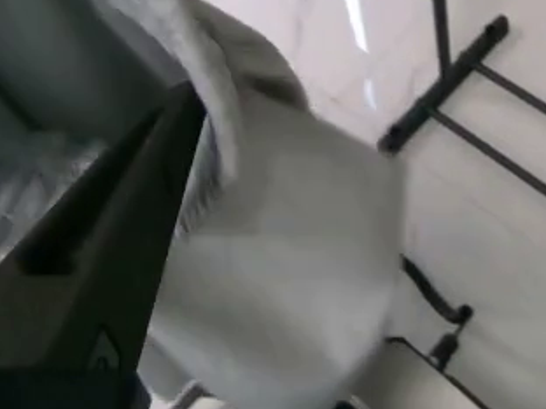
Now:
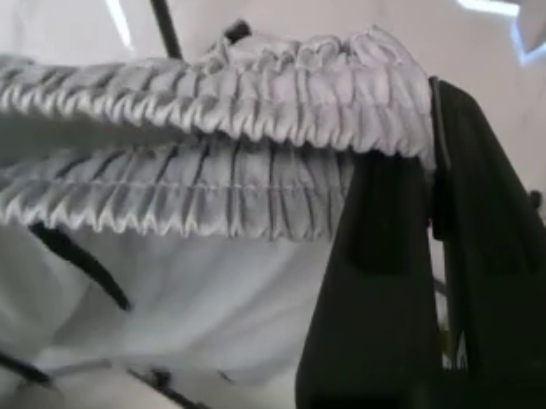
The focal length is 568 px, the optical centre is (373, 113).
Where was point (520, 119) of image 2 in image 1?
out of view
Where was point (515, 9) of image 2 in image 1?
out of view
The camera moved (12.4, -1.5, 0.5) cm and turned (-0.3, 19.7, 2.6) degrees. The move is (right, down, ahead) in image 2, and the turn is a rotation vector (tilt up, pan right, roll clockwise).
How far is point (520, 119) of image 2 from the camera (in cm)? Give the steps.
Match in image 1: out of view, so can't triangulate
Estimated depth ≈ 124.5 cm
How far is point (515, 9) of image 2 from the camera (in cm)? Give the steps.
Match in image 1: out of view, so can't triangulate
Estimated depth ≈ 134.8 cm
